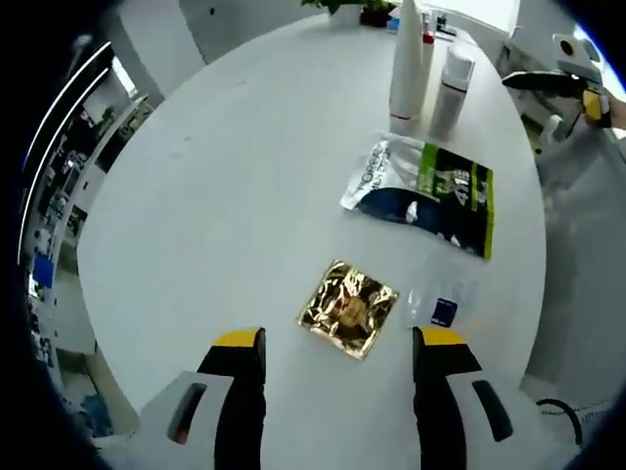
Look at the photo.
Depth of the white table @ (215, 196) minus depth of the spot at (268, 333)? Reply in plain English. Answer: My estimate is 59 mm.
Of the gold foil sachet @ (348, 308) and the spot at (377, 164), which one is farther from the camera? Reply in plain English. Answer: The spot at (377, 164) is further away.
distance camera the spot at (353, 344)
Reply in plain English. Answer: The spot at (353, 344) sits about 152 mm away.
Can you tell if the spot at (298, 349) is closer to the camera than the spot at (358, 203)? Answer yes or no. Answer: yes
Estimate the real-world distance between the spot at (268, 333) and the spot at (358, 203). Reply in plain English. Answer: Close to 144 mm.
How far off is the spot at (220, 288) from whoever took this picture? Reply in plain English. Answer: Close to 179 mm.
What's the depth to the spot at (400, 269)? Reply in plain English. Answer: It's about 169 mm away.
